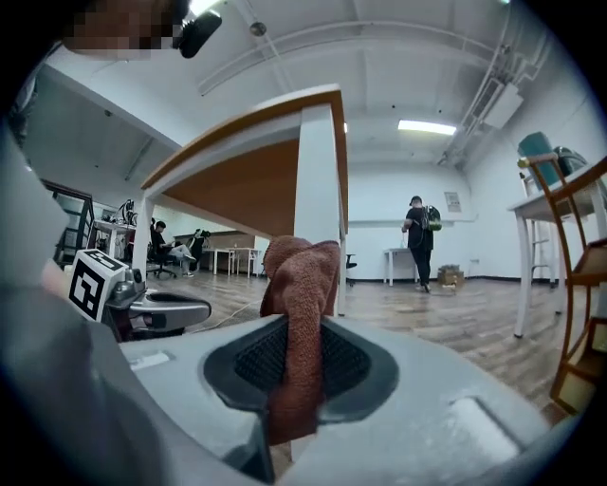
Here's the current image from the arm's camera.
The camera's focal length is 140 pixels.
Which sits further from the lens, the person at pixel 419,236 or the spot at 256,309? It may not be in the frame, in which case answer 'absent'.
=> The person at pixel 419,236.
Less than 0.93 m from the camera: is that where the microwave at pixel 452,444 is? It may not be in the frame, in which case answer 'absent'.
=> absent
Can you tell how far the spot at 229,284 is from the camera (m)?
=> 2.36 m.
